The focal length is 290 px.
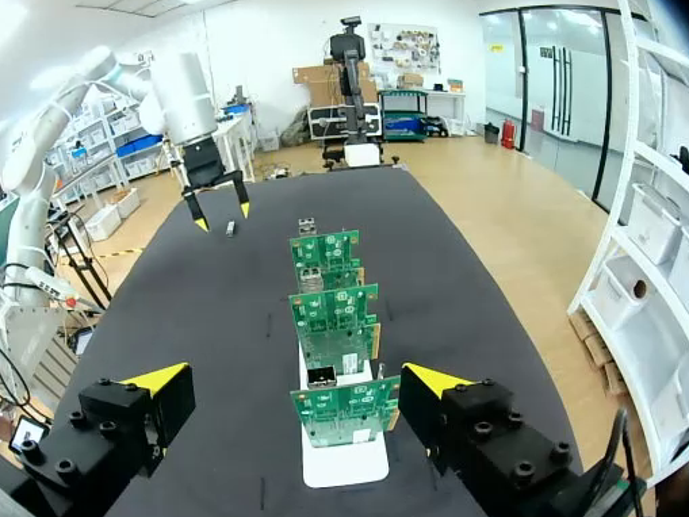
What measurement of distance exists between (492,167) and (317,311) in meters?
3.338

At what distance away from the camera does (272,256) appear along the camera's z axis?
49.4 centimetres

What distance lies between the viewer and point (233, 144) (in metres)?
2.200

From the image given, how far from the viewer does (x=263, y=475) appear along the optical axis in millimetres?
207

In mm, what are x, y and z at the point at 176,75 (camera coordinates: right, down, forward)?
(-283, -335, 365)

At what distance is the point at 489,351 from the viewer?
31.4 centimetres

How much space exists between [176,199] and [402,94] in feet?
10.383

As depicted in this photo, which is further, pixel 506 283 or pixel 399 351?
pixel 506 283

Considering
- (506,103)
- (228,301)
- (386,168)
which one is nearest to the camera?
(228,301)

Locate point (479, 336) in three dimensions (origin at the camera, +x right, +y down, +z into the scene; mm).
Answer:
(179, 98, 333)

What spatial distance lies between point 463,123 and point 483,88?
790 mm

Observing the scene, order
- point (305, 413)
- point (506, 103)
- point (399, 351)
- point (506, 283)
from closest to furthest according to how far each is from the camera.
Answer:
point (305, 413) < point (399, 351) < point (506, 283) < point (506, 103)

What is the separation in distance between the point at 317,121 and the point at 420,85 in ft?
5.575

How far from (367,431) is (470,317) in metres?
0.232

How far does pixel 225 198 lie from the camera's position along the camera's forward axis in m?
0.717

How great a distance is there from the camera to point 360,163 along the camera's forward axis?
245.3cm

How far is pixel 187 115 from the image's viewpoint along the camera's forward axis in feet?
1.347

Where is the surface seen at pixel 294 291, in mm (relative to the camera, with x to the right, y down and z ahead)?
(-74, 50, 420)

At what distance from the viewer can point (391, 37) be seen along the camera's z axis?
3062mm

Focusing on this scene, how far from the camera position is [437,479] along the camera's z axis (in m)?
0.199

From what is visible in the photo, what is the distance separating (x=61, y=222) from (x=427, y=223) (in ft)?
5.165

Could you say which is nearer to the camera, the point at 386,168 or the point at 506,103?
the point at 386,168

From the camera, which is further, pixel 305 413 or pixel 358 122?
pixel 358 122
